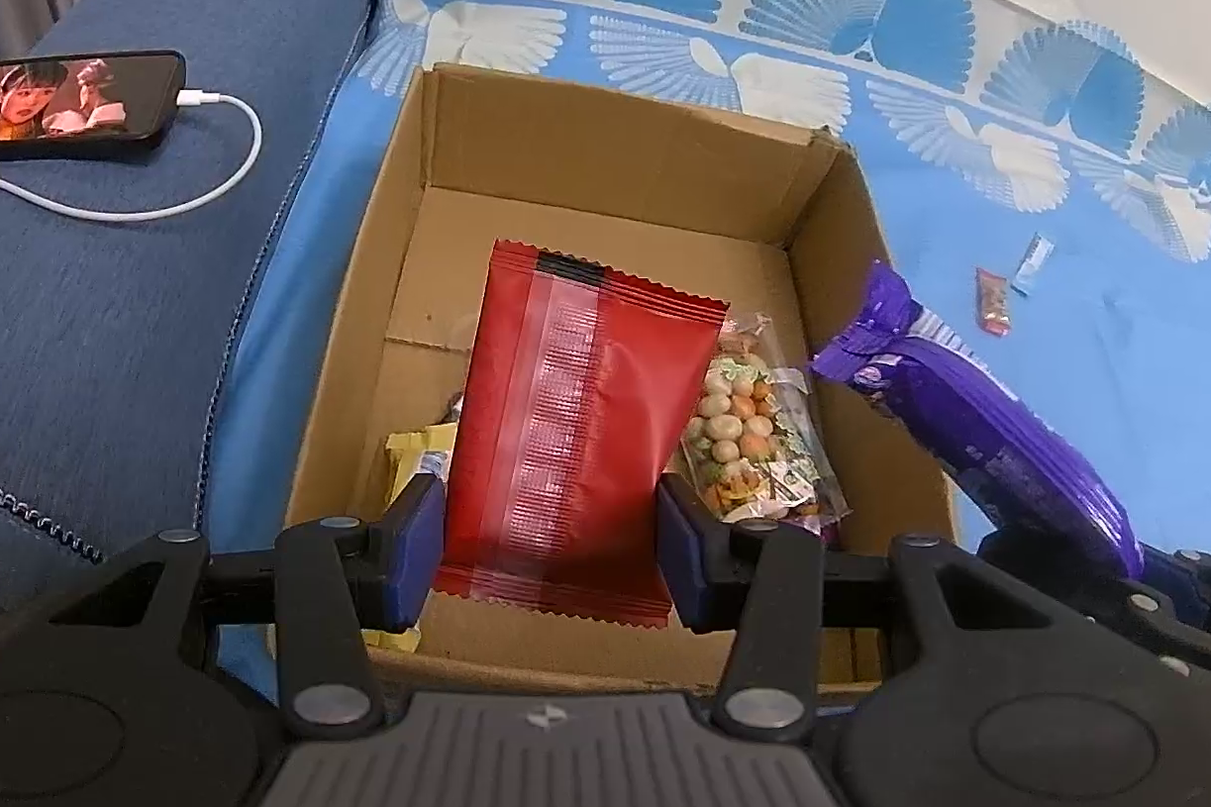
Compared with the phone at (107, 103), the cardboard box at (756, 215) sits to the right in the photo.
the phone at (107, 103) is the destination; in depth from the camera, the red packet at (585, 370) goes farther
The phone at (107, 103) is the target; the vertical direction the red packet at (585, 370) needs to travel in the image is up.
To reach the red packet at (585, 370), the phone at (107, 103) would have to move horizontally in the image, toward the right.
